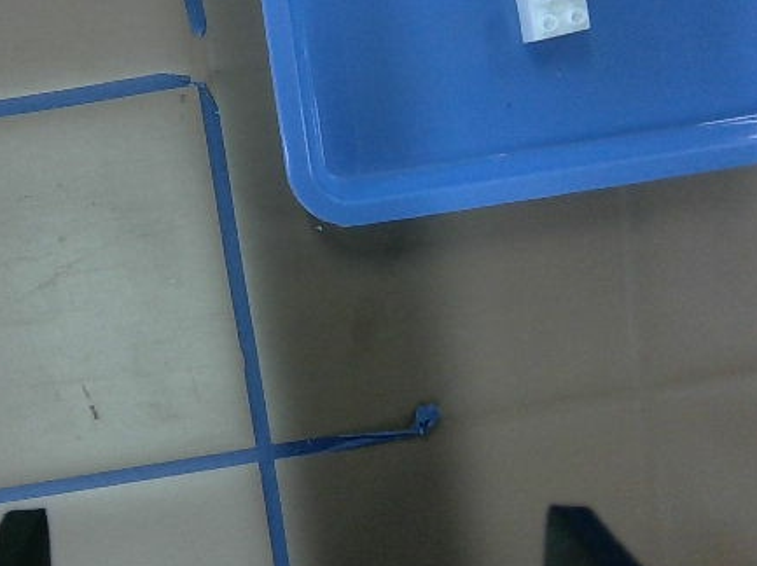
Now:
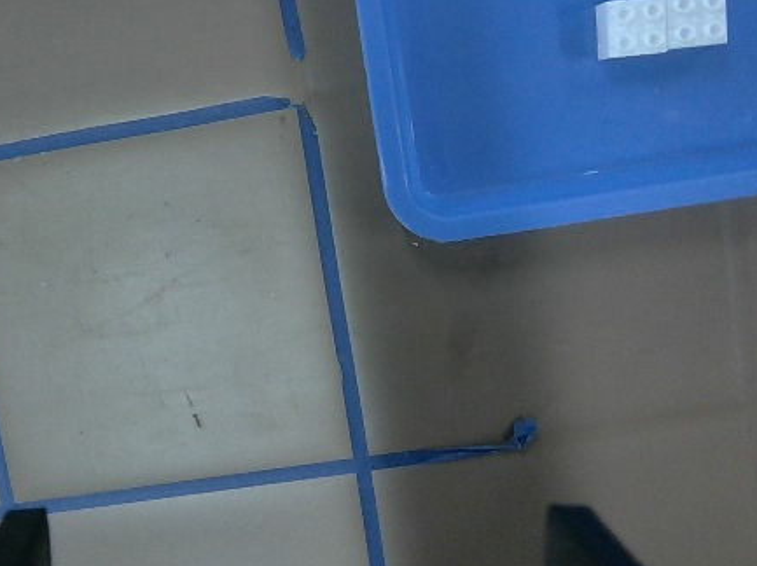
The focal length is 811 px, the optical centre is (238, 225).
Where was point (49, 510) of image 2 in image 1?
out of view
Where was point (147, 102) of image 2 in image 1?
[38, 76]
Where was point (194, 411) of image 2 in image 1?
[91, 402]
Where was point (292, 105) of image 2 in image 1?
[193, 83]
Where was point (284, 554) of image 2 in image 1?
[185, 547]
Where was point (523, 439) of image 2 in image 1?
[425, 424]
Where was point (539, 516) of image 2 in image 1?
[441, 501]
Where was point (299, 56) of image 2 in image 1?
[201, 31]
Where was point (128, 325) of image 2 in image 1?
[19, 314]
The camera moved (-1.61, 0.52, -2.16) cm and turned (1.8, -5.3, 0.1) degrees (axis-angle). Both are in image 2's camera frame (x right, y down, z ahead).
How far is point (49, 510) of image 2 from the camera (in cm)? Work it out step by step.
Match in image 1: out of view, so can't triangulate
Estimated depth ≈ 55.1 cm
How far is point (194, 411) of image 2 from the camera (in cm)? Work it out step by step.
Match in image 1: (91, 402)
Lens distortion: small
Corrected for the turn = (91, 402) rotated by (-1.8, 5.3, -0.1) degrees = (167, 427)
Disparity in x = 167 − 194 = -27 px
Pixels from centre = 167 − 238 = -71 px
Depth = (focal length × move right − pixels from centre × move ahead) / disparity = (811 × (-1.61) − (-71) × (-2.16)) / (-27) = (-1305.71 − 153.36) / (-27) = -1459.07 / (-27) = 54.0 cm
